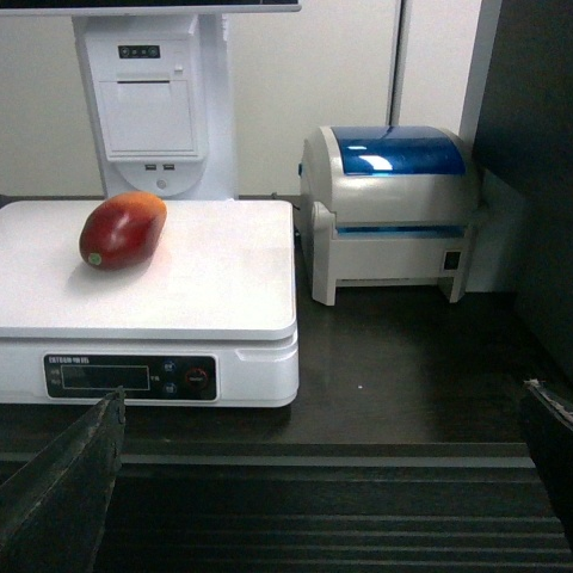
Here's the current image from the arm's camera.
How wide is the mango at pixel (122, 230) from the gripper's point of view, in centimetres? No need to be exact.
About 6 centimetres.
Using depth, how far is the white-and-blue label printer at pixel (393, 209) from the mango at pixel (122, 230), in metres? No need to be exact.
Approximately 0.26 metres.
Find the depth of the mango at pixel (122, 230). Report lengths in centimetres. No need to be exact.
40 centimetres from the camera.
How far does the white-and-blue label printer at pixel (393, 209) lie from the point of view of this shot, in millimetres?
487 millimetres from the camera.
